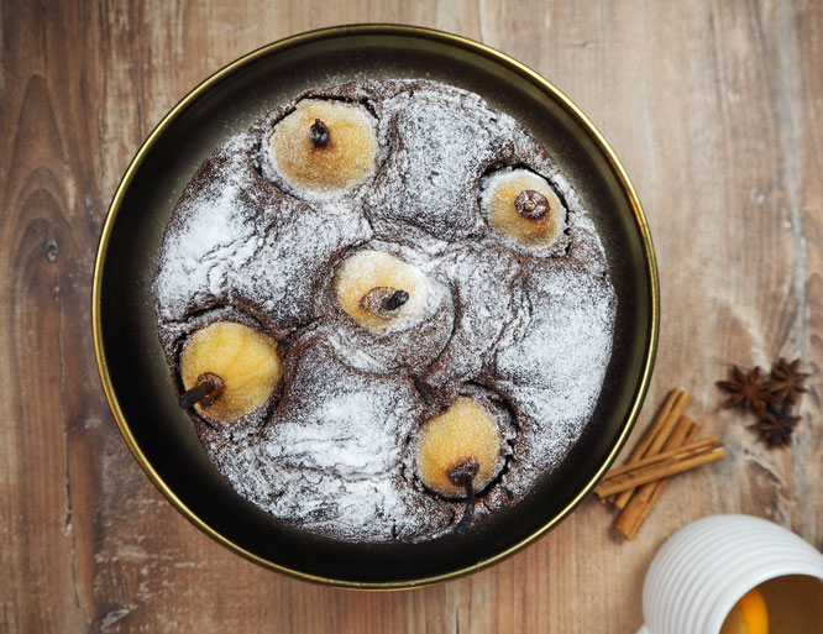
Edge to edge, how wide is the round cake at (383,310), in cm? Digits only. 22.6
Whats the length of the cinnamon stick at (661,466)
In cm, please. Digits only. 8.0
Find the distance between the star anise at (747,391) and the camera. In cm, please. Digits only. 58.1
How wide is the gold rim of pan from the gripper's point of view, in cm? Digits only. 29.8
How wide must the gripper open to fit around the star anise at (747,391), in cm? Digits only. 2.8
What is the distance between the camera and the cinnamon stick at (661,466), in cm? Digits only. 57.9
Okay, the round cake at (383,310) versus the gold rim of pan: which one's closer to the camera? round cake
